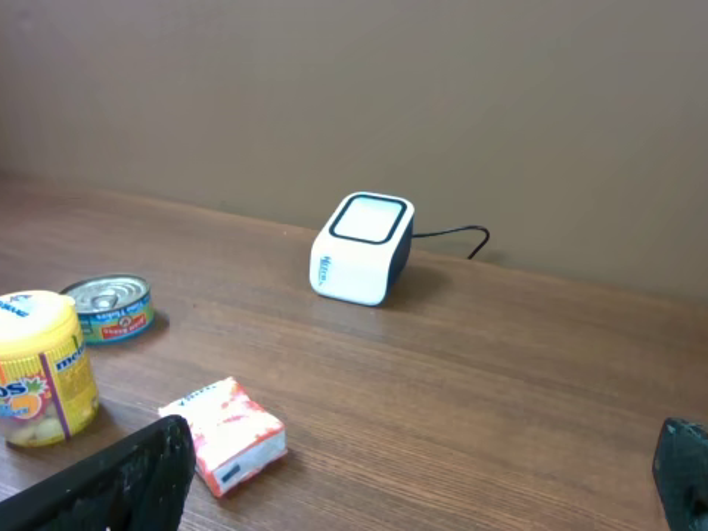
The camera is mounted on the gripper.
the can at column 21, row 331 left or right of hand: left
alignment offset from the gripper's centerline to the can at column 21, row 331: 0.249 m to the left, 0.087 m down
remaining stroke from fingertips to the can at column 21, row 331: 0.173 m
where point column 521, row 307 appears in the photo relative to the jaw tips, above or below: above
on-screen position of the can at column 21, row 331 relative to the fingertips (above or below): above
